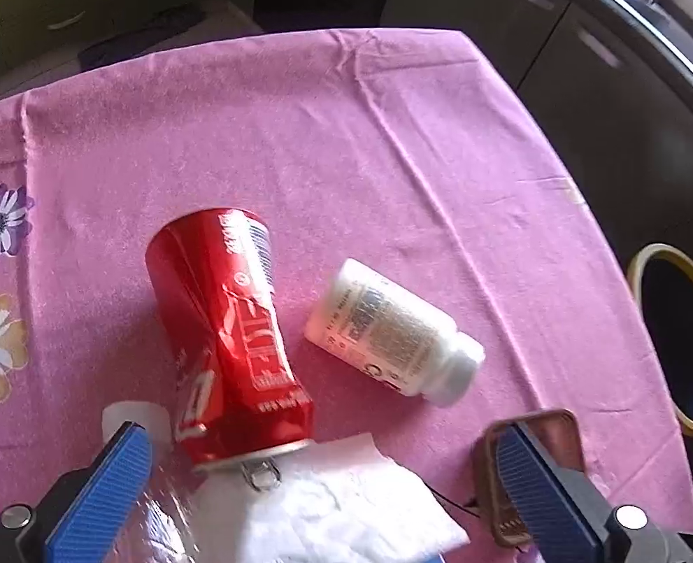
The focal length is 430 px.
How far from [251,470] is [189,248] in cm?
9.8

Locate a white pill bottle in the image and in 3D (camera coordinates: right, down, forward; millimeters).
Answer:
(394, 331), at (22, 22, 194)

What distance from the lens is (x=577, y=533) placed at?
0.064 metres

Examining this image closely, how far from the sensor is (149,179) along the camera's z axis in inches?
9.94

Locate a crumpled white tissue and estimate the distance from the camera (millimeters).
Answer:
(334, 523), 146 millimeters

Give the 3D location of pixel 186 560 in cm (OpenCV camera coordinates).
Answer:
(-5.8, 10.3, 12.7)

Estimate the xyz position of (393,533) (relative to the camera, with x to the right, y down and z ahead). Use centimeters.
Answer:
(1.9, 9.3, 14.0)

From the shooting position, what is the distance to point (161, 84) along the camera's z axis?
27.2 cm

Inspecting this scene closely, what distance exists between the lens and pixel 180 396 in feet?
0.530

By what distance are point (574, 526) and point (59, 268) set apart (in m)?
0.267

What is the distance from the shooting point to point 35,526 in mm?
56

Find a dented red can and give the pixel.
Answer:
[233, 341]

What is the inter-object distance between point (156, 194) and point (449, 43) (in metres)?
0.304

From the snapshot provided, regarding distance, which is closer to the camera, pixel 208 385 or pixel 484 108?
pixel 208 385

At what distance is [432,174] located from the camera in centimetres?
30.4

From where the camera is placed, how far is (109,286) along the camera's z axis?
8.54 inches

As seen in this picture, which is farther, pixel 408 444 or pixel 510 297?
pixel 510 297

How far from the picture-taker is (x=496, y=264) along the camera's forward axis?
0.281 m

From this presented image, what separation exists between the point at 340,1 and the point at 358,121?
3.027ft

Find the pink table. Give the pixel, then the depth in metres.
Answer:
[397,145], 0.309 metres

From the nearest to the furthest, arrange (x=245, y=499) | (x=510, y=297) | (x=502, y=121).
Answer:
(x=245, y=499), (x=510, y=297), (x=502, y=121)

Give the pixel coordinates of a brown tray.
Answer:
[554, 440]
